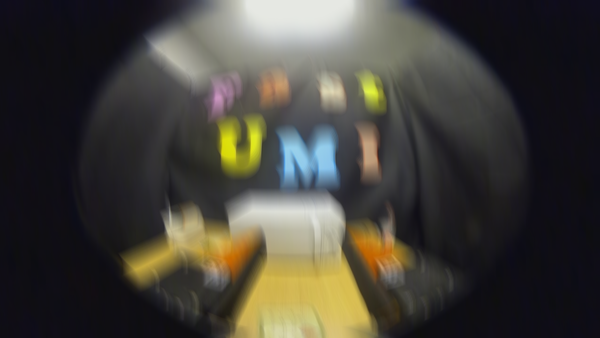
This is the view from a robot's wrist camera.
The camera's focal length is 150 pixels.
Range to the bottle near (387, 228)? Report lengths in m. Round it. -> That's 0.52 m.
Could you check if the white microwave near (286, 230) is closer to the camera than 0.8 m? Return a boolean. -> true
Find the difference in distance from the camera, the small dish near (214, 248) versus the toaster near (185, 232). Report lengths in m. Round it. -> Depth difference is 0.09 m.
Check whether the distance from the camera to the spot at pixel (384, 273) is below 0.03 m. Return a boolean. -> false
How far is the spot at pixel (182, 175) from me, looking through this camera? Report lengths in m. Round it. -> I'd say 0.81 m.
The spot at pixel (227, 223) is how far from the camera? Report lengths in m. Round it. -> About 0.83 m from the camera.
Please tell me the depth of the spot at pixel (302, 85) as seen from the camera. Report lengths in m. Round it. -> It's 0.88 m away.
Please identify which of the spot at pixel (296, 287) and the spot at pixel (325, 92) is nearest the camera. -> Closer: the spot at pixel (296, 287)
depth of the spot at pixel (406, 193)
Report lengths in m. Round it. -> Approximately 0.76 m.
